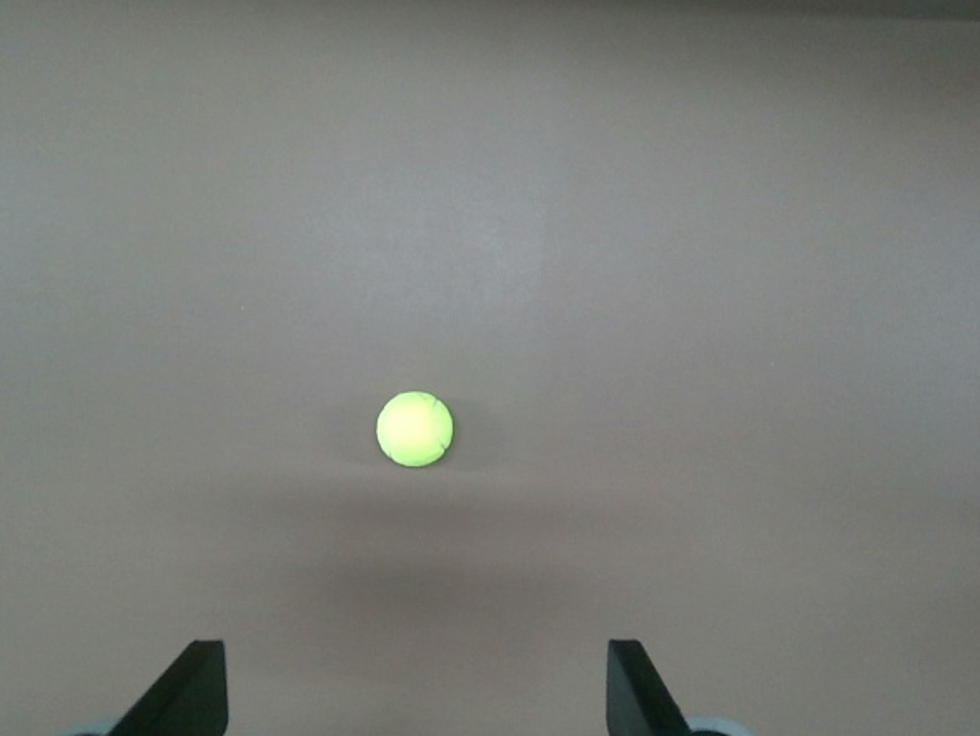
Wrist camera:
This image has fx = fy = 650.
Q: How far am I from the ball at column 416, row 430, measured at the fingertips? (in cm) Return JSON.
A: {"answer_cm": 38.9}
